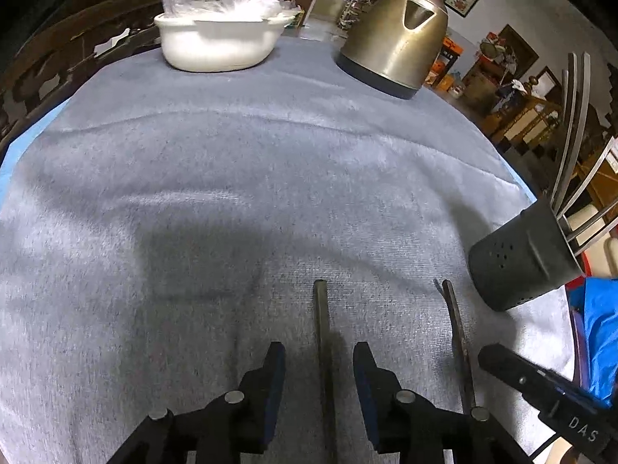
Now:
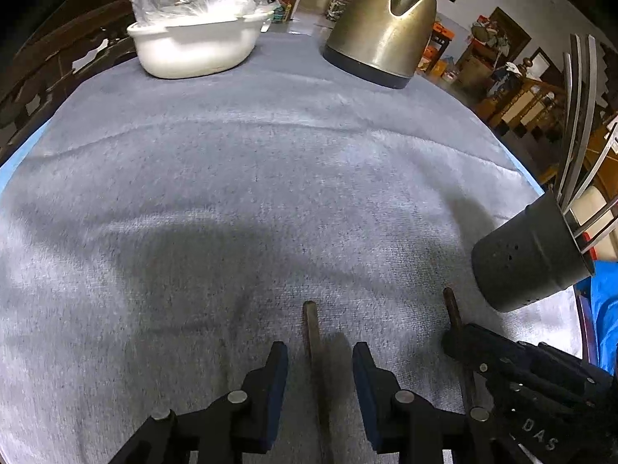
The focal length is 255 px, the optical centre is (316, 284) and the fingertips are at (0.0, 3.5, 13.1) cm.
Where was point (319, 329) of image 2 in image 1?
[328, 307]
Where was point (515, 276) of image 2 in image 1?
[509, 275]
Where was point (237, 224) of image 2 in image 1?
[255, 206]
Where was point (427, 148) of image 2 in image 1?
[431, 155]
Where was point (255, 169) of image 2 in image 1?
[272, 160]
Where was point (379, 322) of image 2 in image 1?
[383, 306]
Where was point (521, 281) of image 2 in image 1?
[515, 280]
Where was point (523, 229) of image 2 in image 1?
[518, 231]
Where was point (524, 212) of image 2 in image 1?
[520, 216]
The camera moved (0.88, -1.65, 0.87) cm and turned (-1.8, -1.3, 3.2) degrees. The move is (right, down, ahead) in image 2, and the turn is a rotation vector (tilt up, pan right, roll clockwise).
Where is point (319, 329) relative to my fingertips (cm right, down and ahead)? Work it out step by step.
Same point in image 1: (328, 307)
Lens distortion: small
Corrected for the turn = (328, 307) rotated by (1.8, 1.3, -3.2) degrees = (335, 298)
Shift in y = 298 − 329 = -31 px
Pixels from centre = 298 − 284 = 14 px
Depth = (focal length × move down − pixels from centre × move ahead) ÷ shift = (255 × (-1.65) − 14 × 0.87) ÷ (-31) = (-420.75 − 12.18) ÷ (-31) = -432.93 ÷ (-31) = 14.0 cm
Right of the camera = (x − centre x) × depth ÷ focal length = (319 − 316) × 14.0 ÷ 255 = 0.2 cm
Down from the camera = (y − centre y) × depth ÷ focal length = (329 − 284) × 14.0 ÷ 255 = 2.5 cm
Offset = (right, down, depth) − fingertips = (0.2, 2.5, 14.0) − (0.0, 3.5, 13.1) = (0.2, -1.0, 0.9) cm
Is that point where the fingertips would close? maybe
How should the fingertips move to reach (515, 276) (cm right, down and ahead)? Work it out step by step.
Same point in image 1: (509, 275)
Lens distortion: too large to triangulate
Estimated depth ≈ 15.2 cm
Right of the camera ≈ 15.4 cm
Down from the camera ≈ -0.6 cm
Offset = (right, down, depth) − fingertips = (15.4, -0.6, 15.2) − (0.0, 3.5, 13.1) = (15.4, -4.1, 2.1) cm
Is that point where the fingertips would close? no
